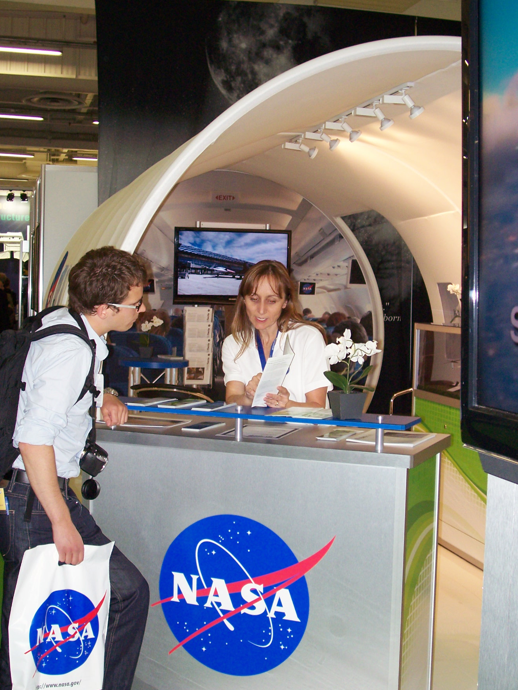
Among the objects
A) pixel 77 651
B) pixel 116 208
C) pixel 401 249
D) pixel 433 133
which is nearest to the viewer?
pixel 77 651

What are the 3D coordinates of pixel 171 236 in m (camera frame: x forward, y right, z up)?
(7.85, -1.00, 1.23)

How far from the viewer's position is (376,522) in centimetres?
220

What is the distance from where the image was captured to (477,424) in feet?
3.06

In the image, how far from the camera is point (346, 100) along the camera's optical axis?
12.1ft

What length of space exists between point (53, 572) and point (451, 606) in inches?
92.1

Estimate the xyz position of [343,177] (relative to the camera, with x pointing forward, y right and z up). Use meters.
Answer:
(6.47, 0.79, 1.57)

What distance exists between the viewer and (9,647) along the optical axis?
199 cm

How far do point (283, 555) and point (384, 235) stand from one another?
566cm

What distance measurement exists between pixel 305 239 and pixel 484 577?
24.0ft

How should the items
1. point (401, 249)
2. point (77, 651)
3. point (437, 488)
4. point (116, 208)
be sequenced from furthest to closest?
point (401, 249) → point (116, 208) → point (437, 488) → point (77, 651)

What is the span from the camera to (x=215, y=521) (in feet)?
7.90

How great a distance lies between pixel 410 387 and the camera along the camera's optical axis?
7.98 m

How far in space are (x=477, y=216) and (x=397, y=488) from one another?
140cm

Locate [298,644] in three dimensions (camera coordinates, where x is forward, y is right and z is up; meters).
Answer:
(2.27, 0.13, -0.99)

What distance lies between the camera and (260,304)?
3139 millimetres

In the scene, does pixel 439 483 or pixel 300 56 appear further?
pixel 300 56

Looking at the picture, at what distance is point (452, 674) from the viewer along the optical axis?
2.89 metres

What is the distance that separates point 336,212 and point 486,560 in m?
7.10

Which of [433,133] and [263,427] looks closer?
[263,427]

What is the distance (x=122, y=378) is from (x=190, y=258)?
162 cm

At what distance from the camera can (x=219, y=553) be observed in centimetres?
238

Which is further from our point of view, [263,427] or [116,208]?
[116,208]
